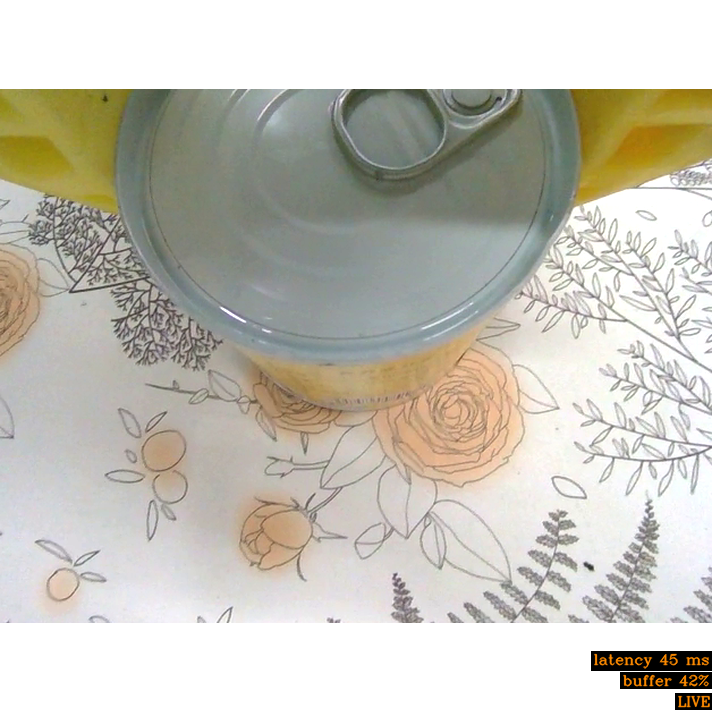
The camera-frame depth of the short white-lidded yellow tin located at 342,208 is 3 in.
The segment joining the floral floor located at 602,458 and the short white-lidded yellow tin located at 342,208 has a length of 4 in.
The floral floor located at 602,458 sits 5 in from the camera.
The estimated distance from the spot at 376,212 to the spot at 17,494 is 5 in.
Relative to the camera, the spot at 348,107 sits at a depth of 3 in.
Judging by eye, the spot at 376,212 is 3 in from the camera.
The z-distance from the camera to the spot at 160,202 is 3 in.
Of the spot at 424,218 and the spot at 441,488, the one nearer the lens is the spot at 424,218.
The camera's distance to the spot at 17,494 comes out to 5 in.
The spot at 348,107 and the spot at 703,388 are 5 in apart.
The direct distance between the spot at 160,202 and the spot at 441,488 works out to 4 in.
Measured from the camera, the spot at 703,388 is 5 in away.
